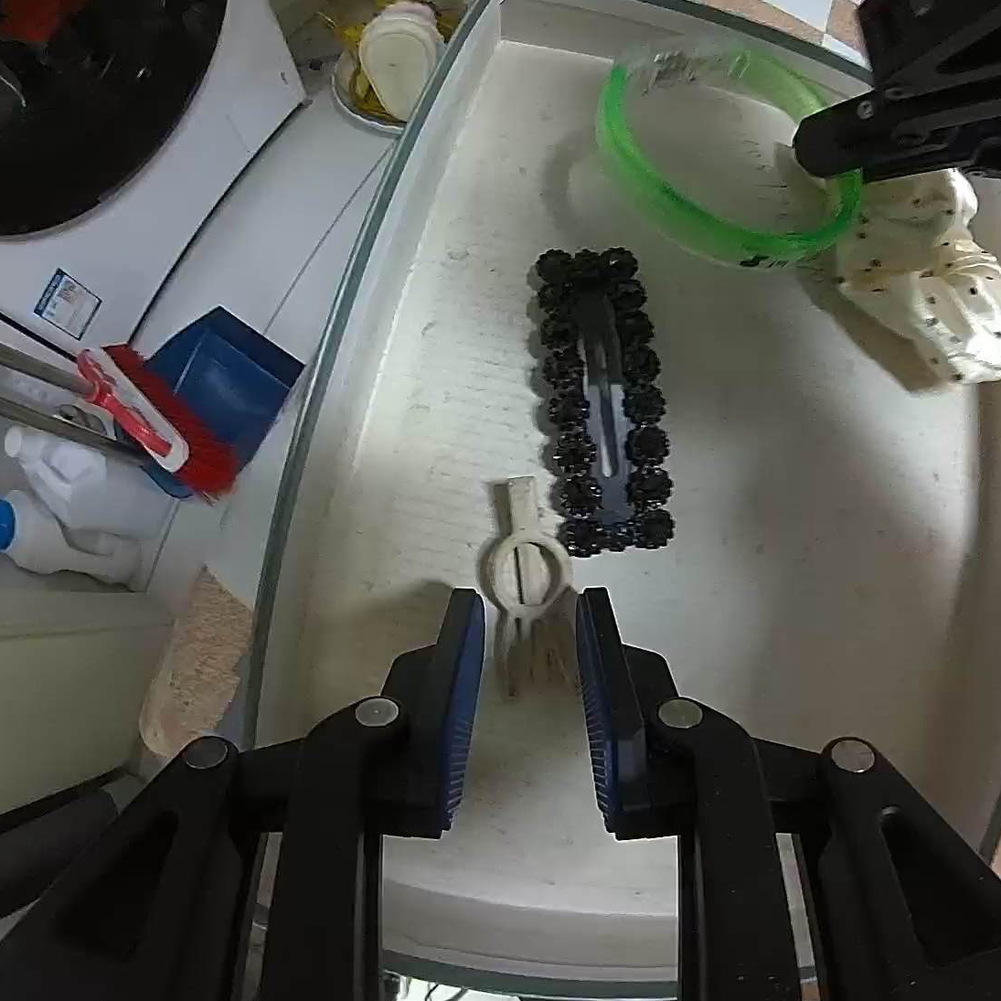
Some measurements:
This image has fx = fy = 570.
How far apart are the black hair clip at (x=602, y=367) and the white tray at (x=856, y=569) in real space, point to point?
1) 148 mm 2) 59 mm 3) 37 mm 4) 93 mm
4) 93 mm

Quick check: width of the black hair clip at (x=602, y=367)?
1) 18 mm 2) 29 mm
2) 29 mm

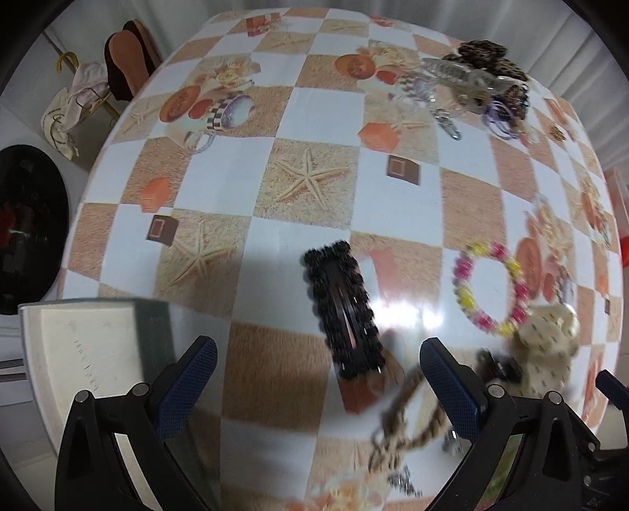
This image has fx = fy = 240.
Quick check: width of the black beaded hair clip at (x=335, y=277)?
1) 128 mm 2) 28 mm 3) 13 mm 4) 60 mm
2) 28 mm

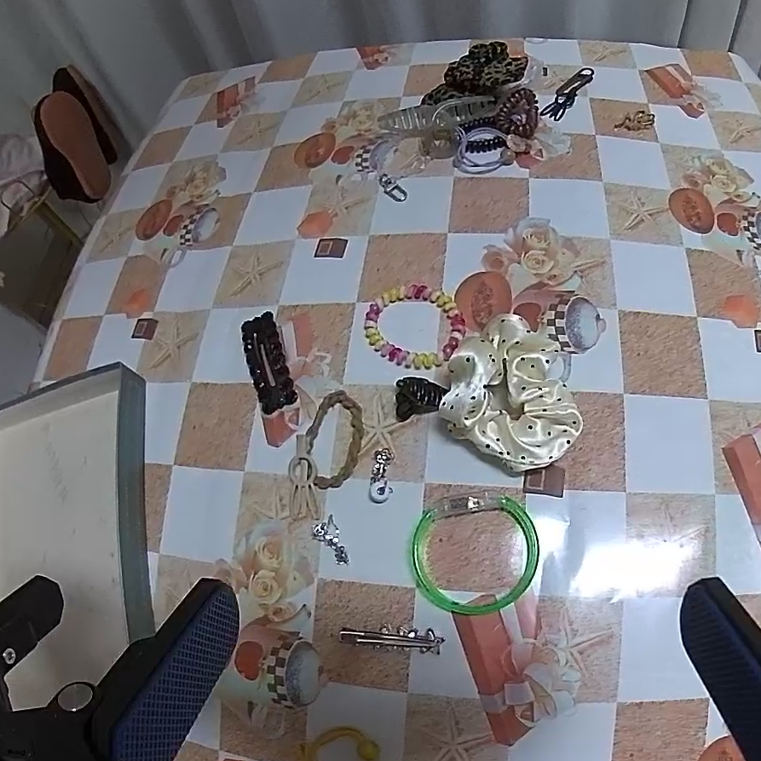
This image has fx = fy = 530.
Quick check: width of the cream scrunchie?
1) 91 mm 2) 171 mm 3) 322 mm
1) 91 mm

